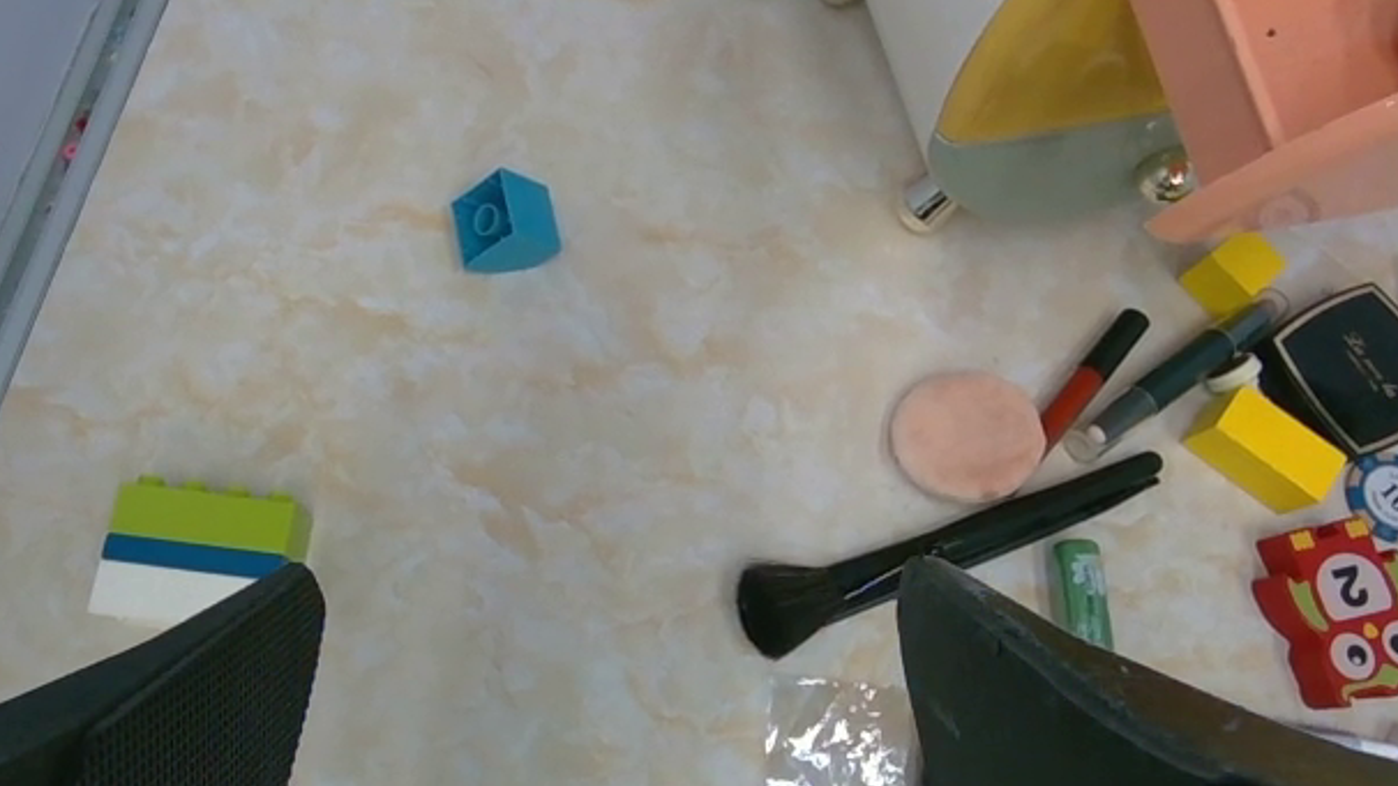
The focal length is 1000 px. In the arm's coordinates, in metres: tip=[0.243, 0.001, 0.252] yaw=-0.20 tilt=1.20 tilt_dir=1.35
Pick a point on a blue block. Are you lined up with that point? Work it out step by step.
Blue block: at (508, 229)
Spot straight below the gripper: (567, 709)
Gap right in the image ≈ -0.028 m
Gap up in the image ≈ 0.189 m
Image right, in the arm's axes = (cos(yaw), sin(yaw)) = (cos(-0.20), sin(-0.20)) = (0.980, -0.199)
Image up, in the arm's axes = (-sin(yaw), cos(yaw)) = (0.199, 0.980)
Move = gap right × image right + gap up × image up = -0.028 × (0.980, -0.199) + 0.189 × (0.199, 0.980) = (0.010, 0.191) m
Goal = tip + move = (0.243, 0.001) + (0.010, 0.191) = (0.253, 0.192) m
Length of the move = √(0.010² + 0.191²) = 0.191 m
Lined up (within 0.02 m)? 0.191 ≥ 0.02, so no
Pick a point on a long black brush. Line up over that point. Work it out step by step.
Long black brush: at (792, 598)
Spot straight below the gripper: (567, 709)
Gap right in the image ≈ 0.085 m
Gap up in the image ≈ 0.041 m
Image right, in the arm's axes = (cos(yaw), sin(yaw)) = (cos(-0.20), sin(-0.20)) = (0.980, -0.199)
Image up, in the arm's axes = (-sin(yaw), cos(yaw)) = (0.199, 0.980)
Move = gap right × image right + gap up × image up = 0.085 × (0.980, -0.199) + 0.041 × (0.199, 0.980) = (0.091, 0.023) m
Goal = tip + move = (0.243, 0.001) + (0.091, 0.023) = (0.334, 0.024) m
Length of the move = √(0.091² + 0.023²) = 0.094 m
Lined up before the move (within 0.02 m)? 0.094 ≥ 0.02, so no
